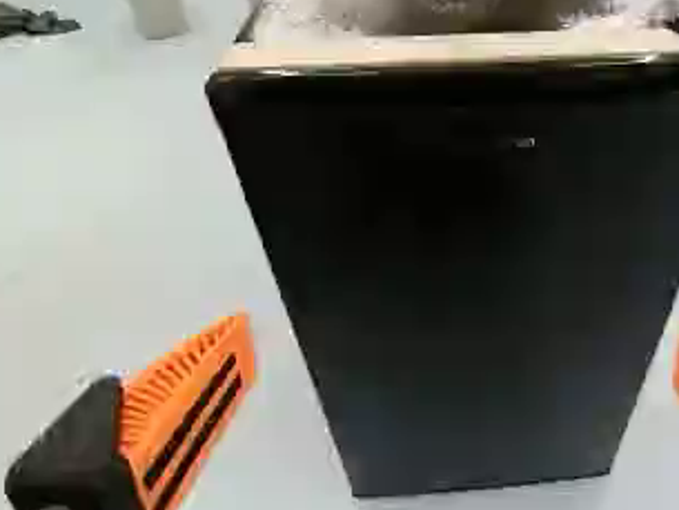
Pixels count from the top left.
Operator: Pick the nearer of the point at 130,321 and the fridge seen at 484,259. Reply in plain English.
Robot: Pretty sure it's the fridge seen at 484,259.
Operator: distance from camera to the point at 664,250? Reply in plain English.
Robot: Roughly 51.8 cm.
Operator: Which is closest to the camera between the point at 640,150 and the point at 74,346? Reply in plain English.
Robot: Pretty sure it's the point at 640,150.
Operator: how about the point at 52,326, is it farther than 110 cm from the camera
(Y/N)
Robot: Y
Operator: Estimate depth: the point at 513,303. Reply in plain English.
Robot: I'd say 59.9 cm.
